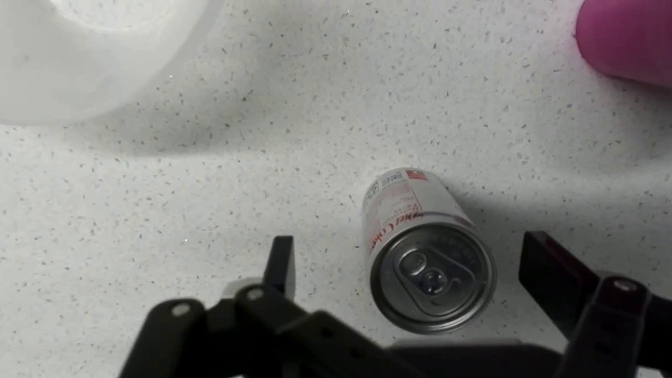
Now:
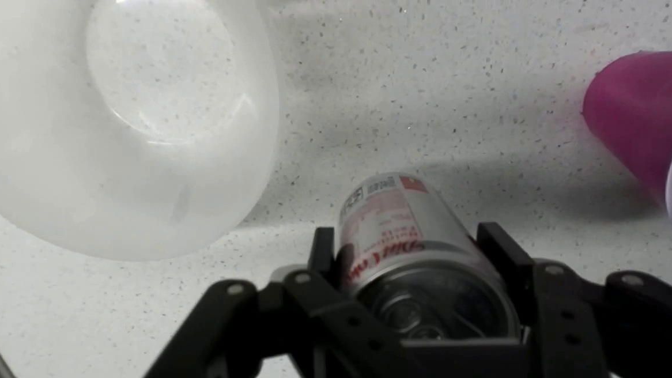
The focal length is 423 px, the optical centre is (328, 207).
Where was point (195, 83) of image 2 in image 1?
out of view
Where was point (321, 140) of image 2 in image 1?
[282, 47]
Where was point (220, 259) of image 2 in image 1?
[147, 195]
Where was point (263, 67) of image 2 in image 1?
out of view
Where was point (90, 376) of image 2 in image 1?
out of view
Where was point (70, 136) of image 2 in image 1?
out of view
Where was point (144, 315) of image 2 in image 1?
[41, 269]
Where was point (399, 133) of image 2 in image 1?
[372, 45]
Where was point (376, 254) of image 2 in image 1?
moved
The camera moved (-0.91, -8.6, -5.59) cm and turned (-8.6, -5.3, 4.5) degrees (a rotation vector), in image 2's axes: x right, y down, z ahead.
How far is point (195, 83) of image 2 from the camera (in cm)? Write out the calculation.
Same point in image 1: out of view, so can't triangulate
Depth ≈ 28.4 cm
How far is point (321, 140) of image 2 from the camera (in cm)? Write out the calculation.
Same point in image 1: (282, 47)
Lens distortion: small
Corrected for the turn = (282, 47) rotated by (8.6, 5.3, -4.5) degrees = (304, -26)
Shift in y = -26 - 140 = -166 px
Pixels from centre = -26 - 207 = -233 px
Depth = (focal length · move down - pixels from centre · move ahead) / shift = (423 · (-8.6) - (-233) · (-5.59)) / (-166) = (-3637.8 - 1302.47) / (-166) = -4940.27 / (-166) = 29.8 cm
